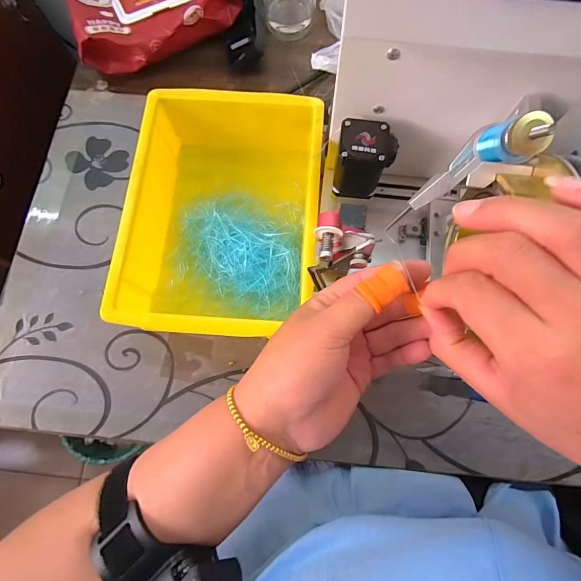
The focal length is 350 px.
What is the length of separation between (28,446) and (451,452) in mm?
1371

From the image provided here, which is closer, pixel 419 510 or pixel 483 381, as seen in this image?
pixel 483 381

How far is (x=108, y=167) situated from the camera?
0.42 metres

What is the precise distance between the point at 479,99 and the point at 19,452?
4.990ft

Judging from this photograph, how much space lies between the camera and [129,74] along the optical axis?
0.46 metres

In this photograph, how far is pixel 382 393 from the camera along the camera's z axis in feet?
1.13

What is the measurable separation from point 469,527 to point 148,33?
56.9 centimetres

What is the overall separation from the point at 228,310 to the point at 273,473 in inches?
7.29

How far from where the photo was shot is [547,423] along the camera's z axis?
0.15 m

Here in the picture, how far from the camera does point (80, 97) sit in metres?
0.45

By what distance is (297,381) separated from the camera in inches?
7.69

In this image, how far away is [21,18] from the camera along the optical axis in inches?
19.02

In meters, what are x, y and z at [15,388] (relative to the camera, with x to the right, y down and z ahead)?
(-0.277, 0.099, 0.356)

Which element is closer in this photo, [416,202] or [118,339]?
[416,202]

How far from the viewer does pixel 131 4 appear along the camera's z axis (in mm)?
432

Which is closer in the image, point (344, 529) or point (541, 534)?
point (344, 529)

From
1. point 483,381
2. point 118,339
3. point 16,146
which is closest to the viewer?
point 483,381

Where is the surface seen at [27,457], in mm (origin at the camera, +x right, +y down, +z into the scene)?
(-874, 555, 1176)

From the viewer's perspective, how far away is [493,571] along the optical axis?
188mm

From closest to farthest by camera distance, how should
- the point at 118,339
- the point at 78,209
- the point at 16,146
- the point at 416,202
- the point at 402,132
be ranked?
the point at 416,202 → the point at 402,132 → the point at 118,339 → the point at 78,209 → the point at 16,146

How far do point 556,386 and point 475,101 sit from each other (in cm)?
26.2

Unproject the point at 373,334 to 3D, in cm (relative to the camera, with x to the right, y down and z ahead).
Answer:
(5.9, 3.1, 24.4)

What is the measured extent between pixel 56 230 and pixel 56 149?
11.0 cm
